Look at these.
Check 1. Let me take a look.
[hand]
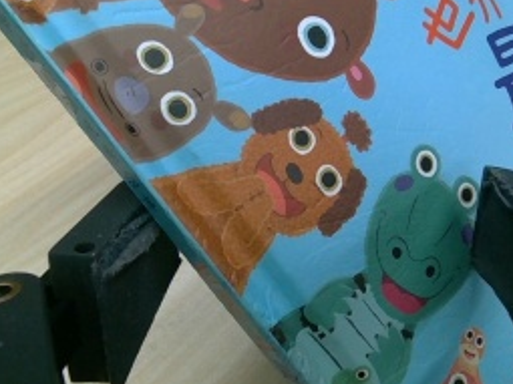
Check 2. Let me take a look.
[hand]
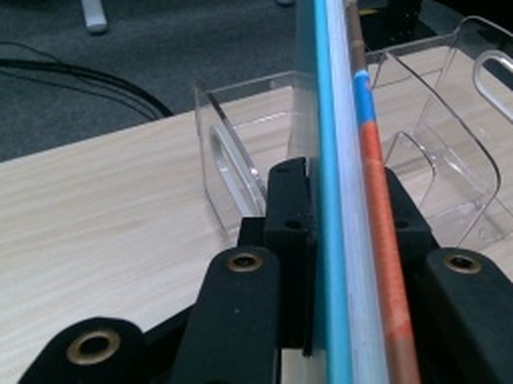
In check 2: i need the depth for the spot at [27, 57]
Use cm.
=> 160.3
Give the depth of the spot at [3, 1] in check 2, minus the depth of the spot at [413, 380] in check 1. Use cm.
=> 173.1
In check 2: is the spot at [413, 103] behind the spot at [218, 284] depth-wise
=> Yes
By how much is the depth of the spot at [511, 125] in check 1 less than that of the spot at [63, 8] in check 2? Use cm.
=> 170.4
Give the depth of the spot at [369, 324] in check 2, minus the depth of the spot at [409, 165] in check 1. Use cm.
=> -2.6
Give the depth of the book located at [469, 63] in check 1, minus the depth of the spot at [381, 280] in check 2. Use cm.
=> 3.1
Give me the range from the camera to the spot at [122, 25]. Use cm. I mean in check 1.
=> 7.2
